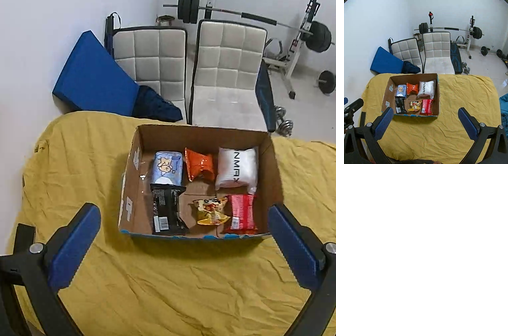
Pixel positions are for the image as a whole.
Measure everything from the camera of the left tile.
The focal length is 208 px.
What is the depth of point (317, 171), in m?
0.541
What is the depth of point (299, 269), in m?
0.067
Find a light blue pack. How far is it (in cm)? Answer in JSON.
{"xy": [167, 166], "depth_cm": 48.6}
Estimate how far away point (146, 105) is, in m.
0.957
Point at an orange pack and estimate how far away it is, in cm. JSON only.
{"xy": [198, 163], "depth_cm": 48.6}
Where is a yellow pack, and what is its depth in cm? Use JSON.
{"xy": [211, 211], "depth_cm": 43.0}
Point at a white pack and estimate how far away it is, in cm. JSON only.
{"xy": [238, 167], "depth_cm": 46.5}
